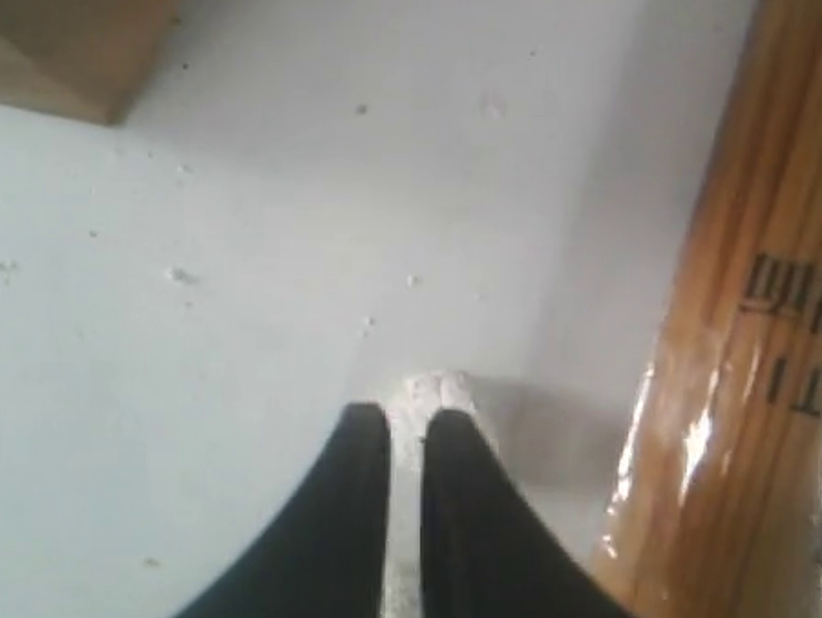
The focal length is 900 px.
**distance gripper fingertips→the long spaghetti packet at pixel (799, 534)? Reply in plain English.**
Looks like 2.4 inches.

